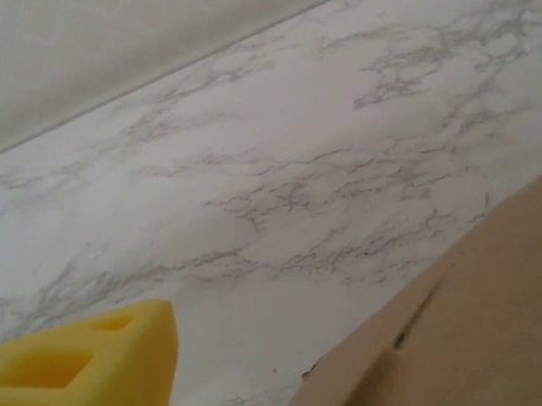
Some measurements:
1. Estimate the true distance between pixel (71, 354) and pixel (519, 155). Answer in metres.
0.350
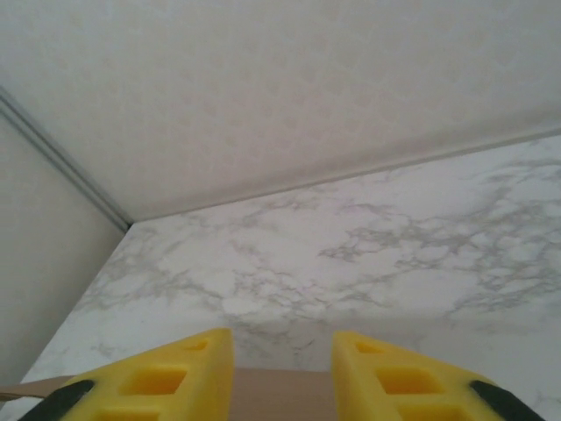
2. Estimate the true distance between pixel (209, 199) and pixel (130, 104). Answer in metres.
0.257
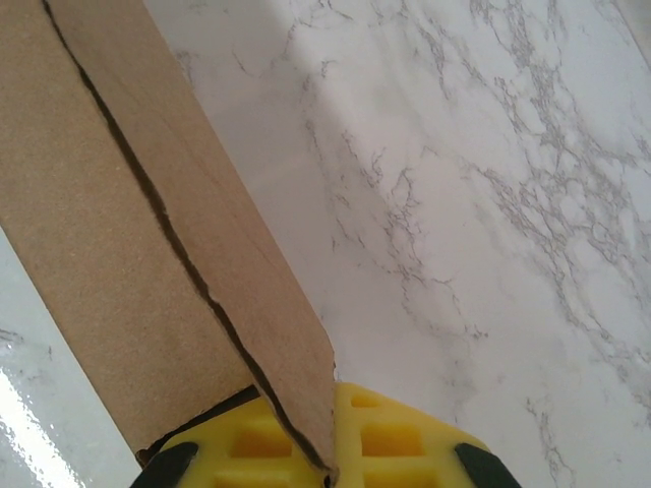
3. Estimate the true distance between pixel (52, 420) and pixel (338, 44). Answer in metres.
0.312
